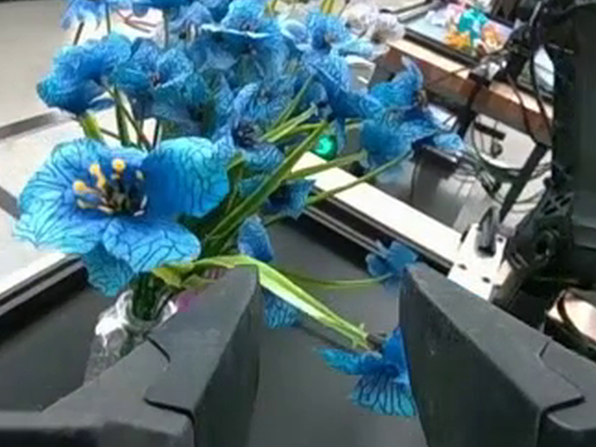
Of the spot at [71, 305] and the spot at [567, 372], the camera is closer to the spot at [567, 372].
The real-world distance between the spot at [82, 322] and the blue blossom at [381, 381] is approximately 42.8 cm.
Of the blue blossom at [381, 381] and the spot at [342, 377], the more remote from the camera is the spot at [342, 377].
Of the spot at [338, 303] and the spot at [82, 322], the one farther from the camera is the spot at [338, 303].
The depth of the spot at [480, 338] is 7.6 cm.
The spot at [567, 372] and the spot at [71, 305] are 50.8 cm apart.
